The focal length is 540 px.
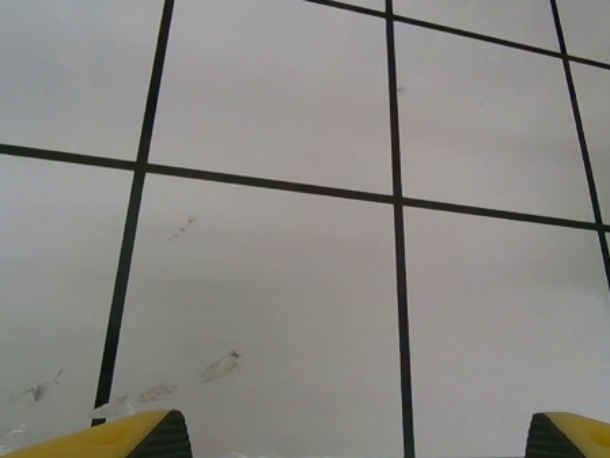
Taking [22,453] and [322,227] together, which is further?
[322,227]

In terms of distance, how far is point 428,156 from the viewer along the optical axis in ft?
0.757

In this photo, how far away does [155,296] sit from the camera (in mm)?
183

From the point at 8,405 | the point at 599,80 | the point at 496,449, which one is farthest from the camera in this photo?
the point at 599,80

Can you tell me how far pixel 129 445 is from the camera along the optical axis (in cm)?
7.8

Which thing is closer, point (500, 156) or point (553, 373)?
point (553, 373)

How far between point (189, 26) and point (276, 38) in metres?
0.037

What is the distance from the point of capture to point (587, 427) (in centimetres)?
7.8

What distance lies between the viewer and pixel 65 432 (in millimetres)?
162

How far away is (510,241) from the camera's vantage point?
0.729ft

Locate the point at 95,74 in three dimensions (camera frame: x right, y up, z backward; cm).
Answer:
(-7.9, 5.9, -21.2)

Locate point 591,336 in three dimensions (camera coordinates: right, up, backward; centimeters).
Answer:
(11.9, -4.5, -21.2)

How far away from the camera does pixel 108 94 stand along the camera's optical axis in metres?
0.210

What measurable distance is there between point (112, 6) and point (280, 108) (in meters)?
0.080

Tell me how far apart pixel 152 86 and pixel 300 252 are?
87 millimetres

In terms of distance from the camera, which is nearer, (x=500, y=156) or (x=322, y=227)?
(x=322, y=227)

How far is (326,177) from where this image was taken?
0.707ft

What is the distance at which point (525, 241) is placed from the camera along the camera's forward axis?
0.224m

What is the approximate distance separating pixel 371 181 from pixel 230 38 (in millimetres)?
86

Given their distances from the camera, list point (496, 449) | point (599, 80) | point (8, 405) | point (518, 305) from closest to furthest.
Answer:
point (8, 405), point (496, 449), point (518, 305), point (599, 80)

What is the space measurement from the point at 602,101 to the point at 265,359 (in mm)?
221

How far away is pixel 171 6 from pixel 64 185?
0.093 meters

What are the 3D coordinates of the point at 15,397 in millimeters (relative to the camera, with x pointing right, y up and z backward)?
(-84, -49, -163)
